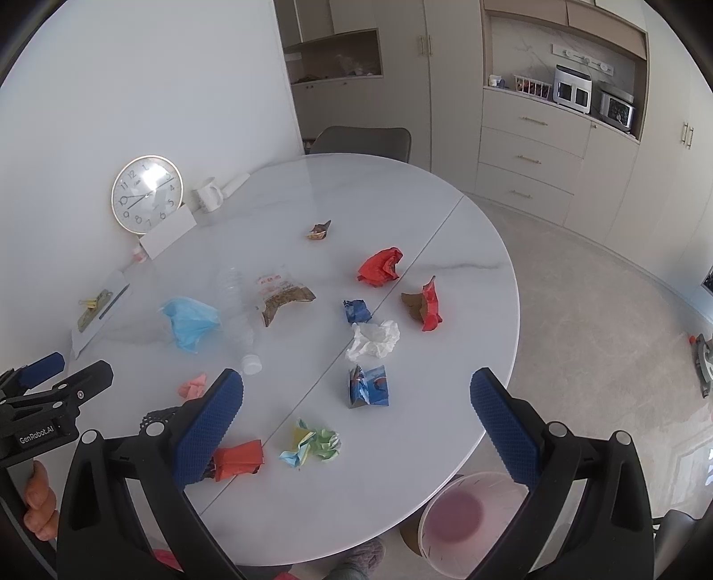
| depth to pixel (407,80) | 1.589 m. |
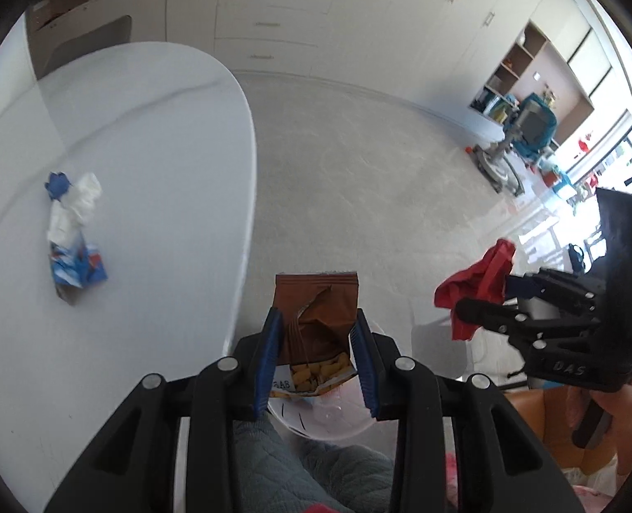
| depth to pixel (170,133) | 0.267 m. |
